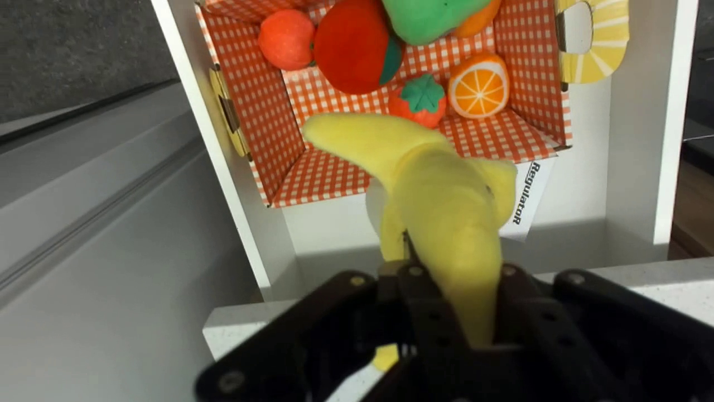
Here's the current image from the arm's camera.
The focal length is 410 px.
the yellow plush toy at x=446, y=190 distance from viewpoint: 14.3 centimetres
the spot at pixel x=660, y=79 distance to camera: 32.1 centimetres
depth offset the bare drawer floor at x=329, y=223 relative to the spot at pixel x=680, y=130: 18.2 centimetres
lens-to-spot at pixel x=440, y=116 distance: 39.0 centimetres
